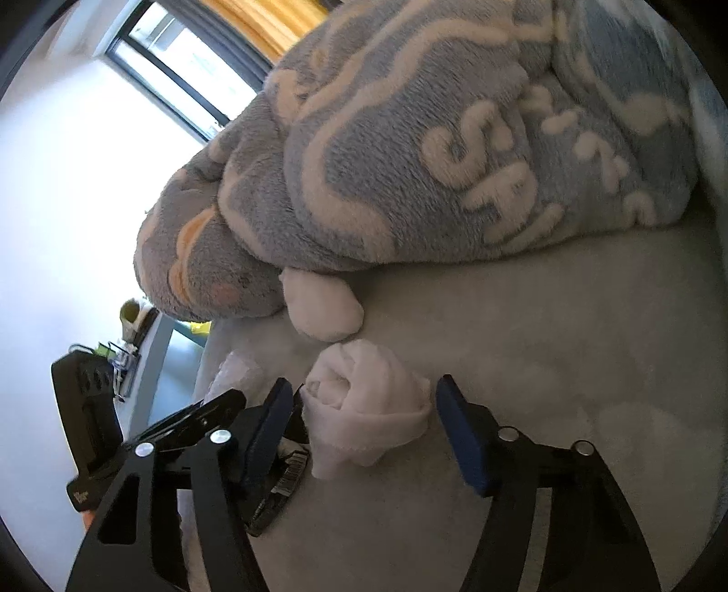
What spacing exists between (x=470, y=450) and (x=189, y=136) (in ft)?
7.99

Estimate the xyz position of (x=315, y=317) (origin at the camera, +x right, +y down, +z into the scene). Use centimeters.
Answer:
(-3.0, 0.6, 17.2)

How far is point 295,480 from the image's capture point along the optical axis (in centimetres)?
14.1

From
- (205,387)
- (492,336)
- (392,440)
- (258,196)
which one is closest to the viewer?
(392,440)

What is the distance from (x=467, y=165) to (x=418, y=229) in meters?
0.04

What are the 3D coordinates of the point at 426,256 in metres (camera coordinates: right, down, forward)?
(0.035, -0.028, 0.153)

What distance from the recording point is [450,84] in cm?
9.6

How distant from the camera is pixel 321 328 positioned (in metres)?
0.17

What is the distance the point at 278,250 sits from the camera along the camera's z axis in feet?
0.55

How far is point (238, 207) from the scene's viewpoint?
173 millimetres

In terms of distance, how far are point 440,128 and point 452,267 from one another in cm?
8.5

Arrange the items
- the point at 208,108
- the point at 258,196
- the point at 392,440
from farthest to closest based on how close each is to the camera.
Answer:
the point at 208,108 → the point at 258,196 → the point at 392,440

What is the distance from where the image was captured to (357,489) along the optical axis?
122 millimetres

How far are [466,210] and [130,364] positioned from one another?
36.29 inches

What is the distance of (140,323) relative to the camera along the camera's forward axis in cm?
62.4

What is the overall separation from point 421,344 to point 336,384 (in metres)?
0.06

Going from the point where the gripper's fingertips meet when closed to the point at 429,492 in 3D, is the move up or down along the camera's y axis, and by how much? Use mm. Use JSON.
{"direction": "down", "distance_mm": 47}

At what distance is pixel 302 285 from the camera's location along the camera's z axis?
0.17 m

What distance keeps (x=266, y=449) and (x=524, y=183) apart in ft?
0.51

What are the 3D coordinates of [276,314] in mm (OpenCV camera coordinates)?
(-79, 7, 250)

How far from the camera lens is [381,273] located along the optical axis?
19.8 cm

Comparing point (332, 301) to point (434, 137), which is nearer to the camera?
point (434, 137)

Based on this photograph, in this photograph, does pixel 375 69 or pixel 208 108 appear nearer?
pixel 375 69

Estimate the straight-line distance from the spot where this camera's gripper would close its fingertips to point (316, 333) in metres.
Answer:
0.06

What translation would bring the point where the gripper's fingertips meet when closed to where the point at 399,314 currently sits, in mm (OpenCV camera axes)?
(21, -32, 43)

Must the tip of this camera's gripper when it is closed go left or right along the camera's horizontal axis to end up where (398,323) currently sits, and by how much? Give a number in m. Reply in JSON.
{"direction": "right", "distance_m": 0.020}

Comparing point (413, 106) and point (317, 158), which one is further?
point (317, 158)
